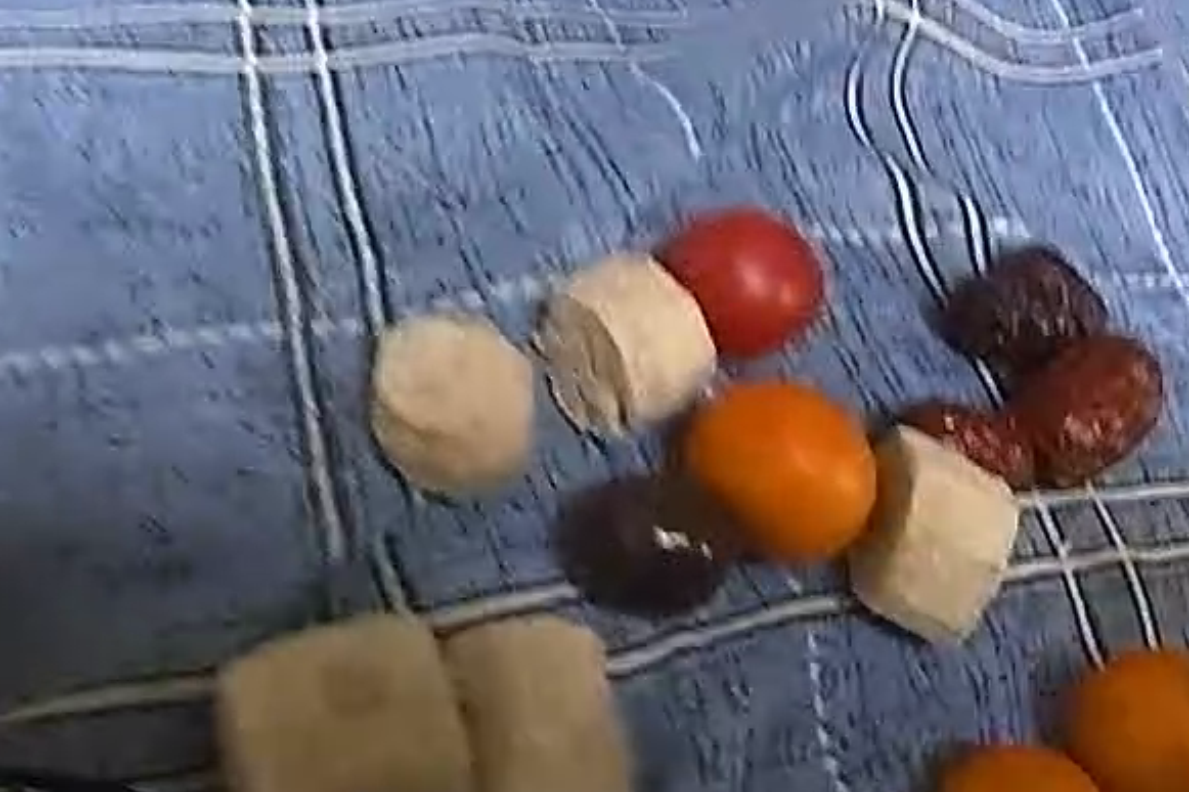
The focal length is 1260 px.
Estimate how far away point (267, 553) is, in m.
0.20
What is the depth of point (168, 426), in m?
0.21
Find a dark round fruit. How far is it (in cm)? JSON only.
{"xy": [641, 541], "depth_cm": 20.1}
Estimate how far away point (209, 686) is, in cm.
19.0
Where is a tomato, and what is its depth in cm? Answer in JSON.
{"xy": [743, 265], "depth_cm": 22.8}
